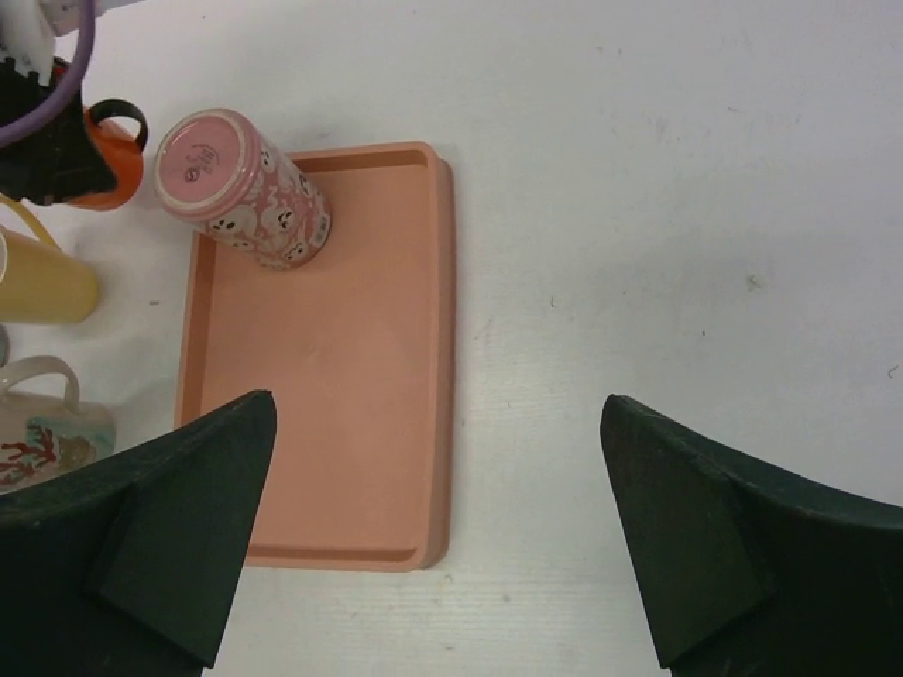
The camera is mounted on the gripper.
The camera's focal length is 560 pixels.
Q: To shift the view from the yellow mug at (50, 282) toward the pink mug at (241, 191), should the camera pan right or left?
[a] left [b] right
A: [b] right
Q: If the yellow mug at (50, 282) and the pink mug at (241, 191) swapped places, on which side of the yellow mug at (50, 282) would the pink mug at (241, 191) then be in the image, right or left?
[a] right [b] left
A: [b] left
